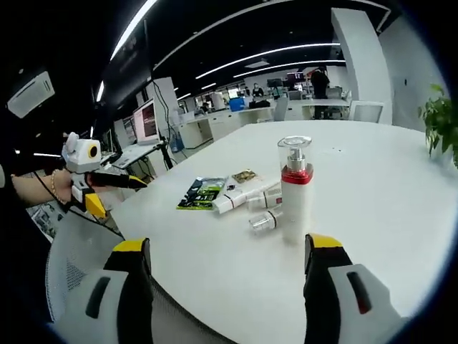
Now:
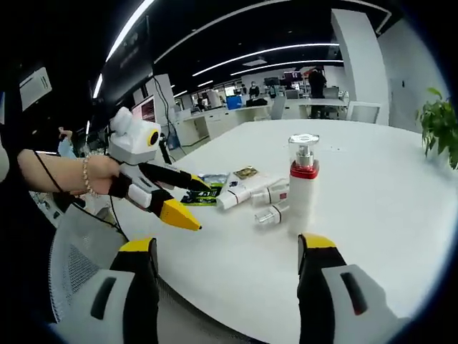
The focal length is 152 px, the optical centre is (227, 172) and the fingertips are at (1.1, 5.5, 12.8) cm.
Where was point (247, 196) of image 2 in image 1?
[242, 200]
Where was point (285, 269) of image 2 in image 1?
[280, 275]
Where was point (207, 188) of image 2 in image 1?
[205, 191]
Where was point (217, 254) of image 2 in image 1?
[213, 259]
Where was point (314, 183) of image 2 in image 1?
[308, 188]
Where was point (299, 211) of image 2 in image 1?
[293, 217]
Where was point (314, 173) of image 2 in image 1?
[307, 177]
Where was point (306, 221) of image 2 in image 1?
[301, 227]
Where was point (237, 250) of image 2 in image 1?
[231, 255]
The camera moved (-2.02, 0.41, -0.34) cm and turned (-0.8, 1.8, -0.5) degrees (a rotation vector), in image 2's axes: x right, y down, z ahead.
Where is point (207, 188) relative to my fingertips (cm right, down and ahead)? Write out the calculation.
In image 1: (205, 191)
Lens distortion: too large to triangulate
Depth by eye ≈ 29.1 cm
Right of the camera = (x - centre x) * depth / focal length = (207 - 227) * 29.1 / 152 = -3.8 cm
Down from the camera = (y - centre y) * depth / focal length = (188 - 172) * 29.1 / 152 = 3.1 cm
From the fingertips = (right, down, depth) - fingertips = (-3.8, 3.1, 29.1) - (1.1, 5.5, 12.8) = (-4.9, -2.4, 16.3) cm
Between the fingers? no
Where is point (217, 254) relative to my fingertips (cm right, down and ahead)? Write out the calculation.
In image 1: (213, 259)
Lens distortion: too large to triangulate
Depth by eye ≈ 23.9 cm
Right of the camera ≈ -1.7 cm
Down from the camera ≈ 14.3 cm
From the fingertips = (right, down, depth) - fingertips = (-1.7, 14.3, 23.9) - (1.1, 5.5, 12.8) = (-2.8, 8.8, 11.1) cm
Between the fingers? no
